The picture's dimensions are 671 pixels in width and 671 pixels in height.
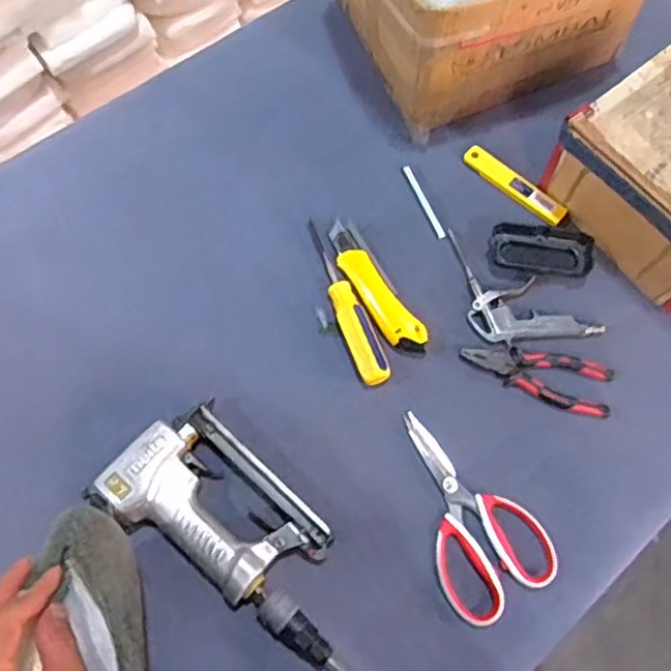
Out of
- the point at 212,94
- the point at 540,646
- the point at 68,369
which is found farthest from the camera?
the point at 212,94

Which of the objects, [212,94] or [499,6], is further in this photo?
[212,94]

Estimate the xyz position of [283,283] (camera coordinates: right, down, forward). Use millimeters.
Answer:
(-56, -58, 715)

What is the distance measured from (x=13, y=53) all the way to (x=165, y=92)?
0.53 metres

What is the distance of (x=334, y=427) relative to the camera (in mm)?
675

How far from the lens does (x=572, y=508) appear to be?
0.66m

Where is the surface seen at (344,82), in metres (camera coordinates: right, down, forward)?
(0.011, -0.325, 0.815)

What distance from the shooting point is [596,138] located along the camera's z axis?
618 mm

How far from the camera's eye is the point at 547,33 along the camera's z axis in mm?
687

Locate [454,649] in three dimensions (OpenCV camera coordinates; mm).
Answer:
(106, 275, 612)

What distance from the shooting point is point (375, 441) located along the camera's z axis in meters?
0.67

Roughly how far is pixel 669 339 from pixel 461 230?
9.91 inches

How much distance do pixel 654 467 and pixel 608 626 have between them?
87.8 centimetres

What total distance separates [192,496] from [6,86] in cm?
97.9

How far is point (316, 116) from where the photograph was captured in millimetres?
803

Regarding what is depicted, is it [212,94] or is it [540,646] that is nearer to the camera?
[540,646]

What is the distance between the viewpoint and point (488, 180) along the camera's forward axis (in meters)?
0.75

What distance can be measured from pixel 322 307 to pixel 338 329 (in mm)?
31

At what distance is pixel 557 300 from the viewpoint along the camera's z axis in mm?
699

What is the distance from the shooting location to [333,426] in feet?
2.21

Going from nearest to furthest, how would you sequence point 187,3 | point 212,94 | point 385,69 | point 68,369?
point 68,369 < point 385,69 < point 212,94 < point 187,3

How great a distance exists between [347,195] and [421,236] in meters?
0.10

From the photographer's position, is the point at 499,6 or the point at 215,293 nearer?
the point at 499,6
